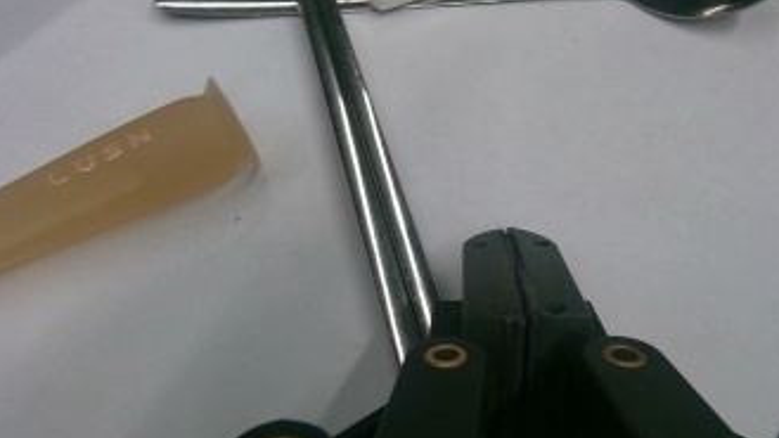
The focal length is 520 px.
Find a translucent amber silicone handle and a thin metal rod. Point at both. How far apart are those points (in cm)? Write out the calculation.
Translucent amber silicone handle: pixel (178, 150), depth ~ 10.8 cm
Thin metal rod: pixel (398, 261), depth ~ 11.2 cm
Offset in the image plane ~ 5.2 cm
Depth offset = 11.2 - 10.8 = 0.4 cm
Distance = sqrt(offset in the image plane**2 + depth offset**2) = sqrt(5.2**2 + 0.4**2) = 5.2 cm
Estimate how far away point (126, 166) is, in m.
0.104
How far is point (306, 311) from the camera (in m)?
0.111
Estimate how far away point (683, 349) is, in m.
0.119
